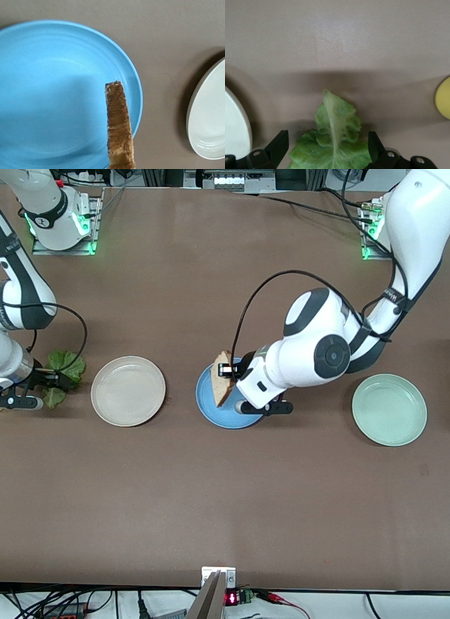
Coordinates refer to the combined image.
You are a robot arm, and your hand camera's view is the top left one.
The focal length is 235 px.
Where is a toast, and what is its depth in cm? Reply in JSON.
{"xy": [118, 143], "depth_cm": 14.3}
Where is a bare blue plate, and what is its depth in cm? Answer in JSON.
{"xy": [30, 113], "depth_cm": 25.4}
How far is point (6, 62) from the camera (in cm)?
22.1
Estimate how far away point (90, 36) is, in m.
0.25
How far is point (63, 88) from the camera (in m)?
0.26
